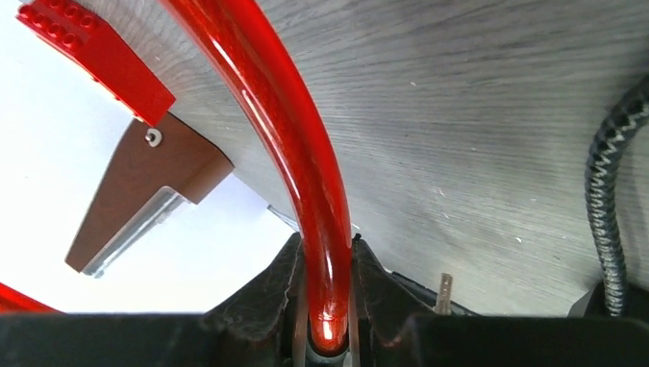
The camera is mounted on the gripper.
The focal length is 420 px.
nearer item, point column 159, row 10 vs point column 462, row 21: Point column 462, row 21
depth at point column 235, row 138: 35 cm
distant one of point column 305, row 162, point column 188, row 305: Point column 188, row 305
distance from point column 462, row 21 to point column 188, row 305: 70 cm
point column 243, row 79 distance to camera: 8 cm
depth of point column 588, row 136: 8 cm
